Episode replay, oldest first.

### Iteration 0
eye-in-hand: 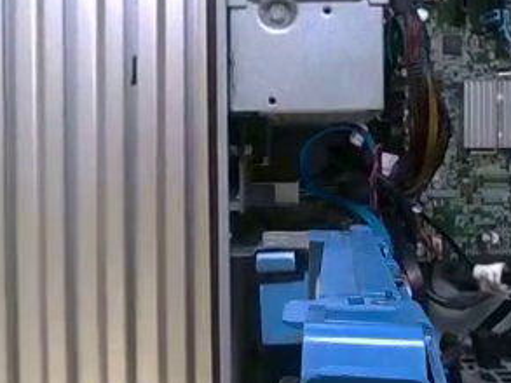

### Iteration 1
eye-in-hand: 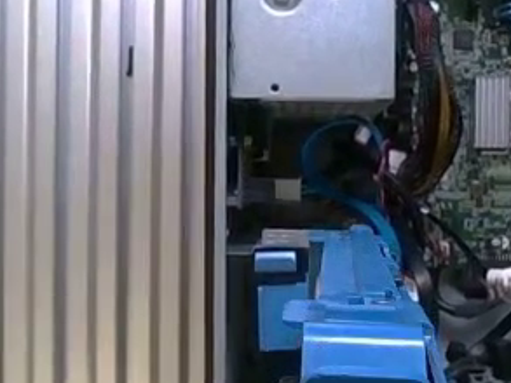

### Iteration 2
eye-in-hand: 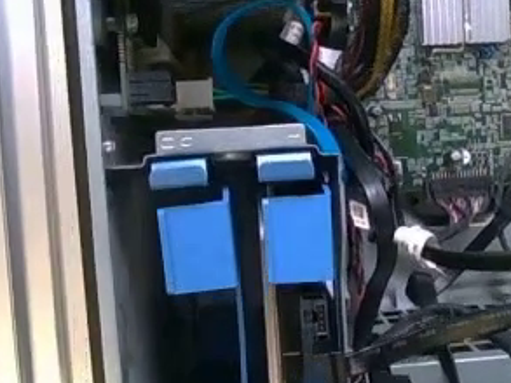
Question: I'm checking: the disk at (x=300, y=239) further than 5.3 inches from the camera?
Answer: yes

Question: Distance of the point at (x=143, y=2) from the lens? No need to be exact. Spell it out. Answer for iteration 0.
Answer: eighteen inches

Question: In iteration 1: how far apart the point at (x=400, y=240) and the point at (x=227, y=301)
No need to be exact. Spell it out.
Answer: four inches

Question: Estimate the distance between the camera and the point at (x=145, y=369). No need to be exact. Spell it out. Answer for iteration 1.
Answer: seventeen inches

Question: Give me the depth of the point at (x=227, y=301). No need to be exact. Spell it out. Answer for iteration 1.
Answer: eleven inches

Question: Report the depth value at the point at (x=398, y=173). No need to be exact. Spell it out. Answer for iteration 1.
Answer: fourteen inches

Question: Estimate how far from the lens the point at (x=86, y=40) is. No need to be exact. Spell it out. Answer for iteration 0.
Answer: eighteen inches

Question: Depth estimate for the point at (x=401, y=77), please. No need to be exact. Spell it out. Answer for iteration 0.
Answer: sixteen inches

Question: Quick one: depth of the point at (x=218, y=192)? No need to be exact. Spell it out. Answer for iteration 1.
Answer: ten inches

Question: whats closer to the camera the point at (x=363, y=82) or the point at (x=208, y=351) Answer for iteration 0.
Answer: the point at (x=363, y=82)

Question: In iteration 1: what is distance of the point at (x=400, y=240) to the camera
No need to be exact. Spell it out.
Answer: thirteen inches

